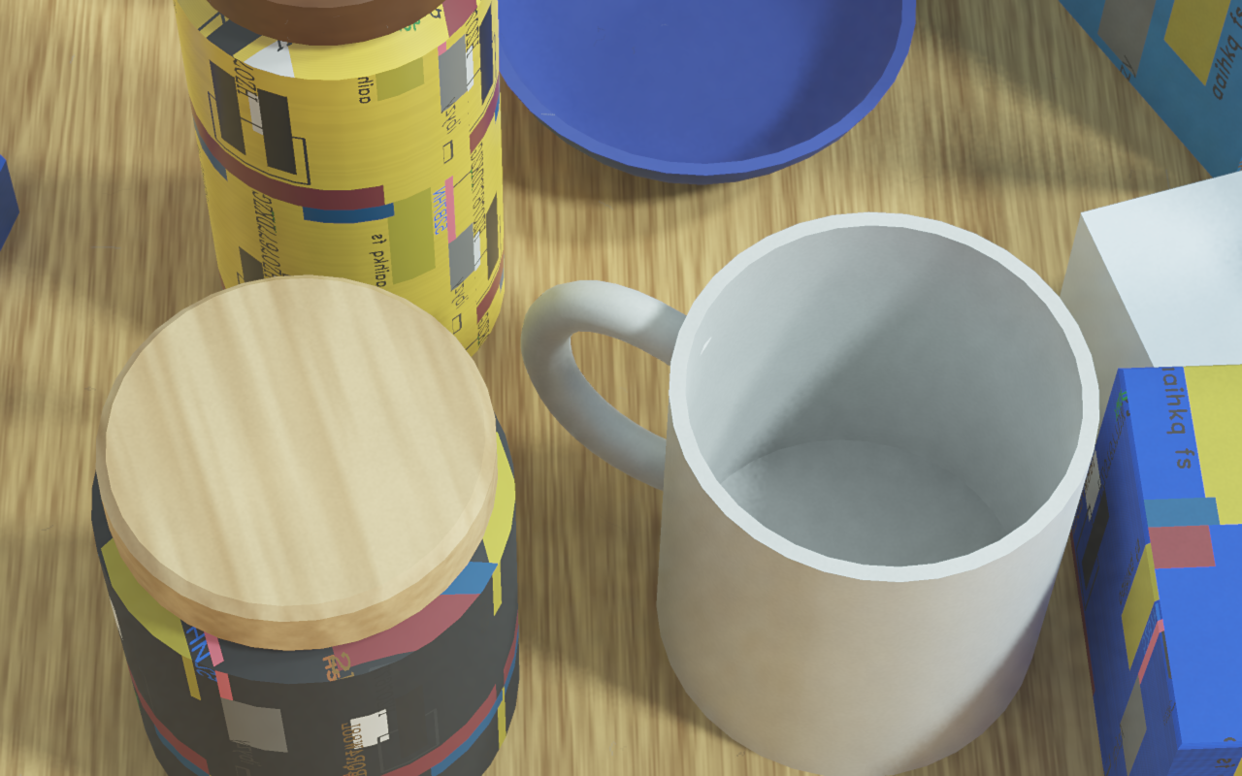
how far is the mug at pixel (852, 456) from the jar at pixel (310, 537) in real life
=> around 0.160 m
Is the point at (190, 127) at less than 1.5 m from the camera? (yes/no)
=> yes
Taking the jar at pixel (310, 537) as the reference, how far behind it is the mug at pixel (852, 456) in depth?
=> around 0.122 m
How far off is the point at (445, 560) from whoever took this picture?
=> around 0.540 m
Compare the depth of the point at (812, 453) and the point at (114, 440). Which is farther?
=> the point at (812, 453)
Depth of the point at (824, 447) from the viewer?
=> around 0.662 m
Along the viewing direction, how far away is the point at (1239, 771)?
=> around 0.568 m
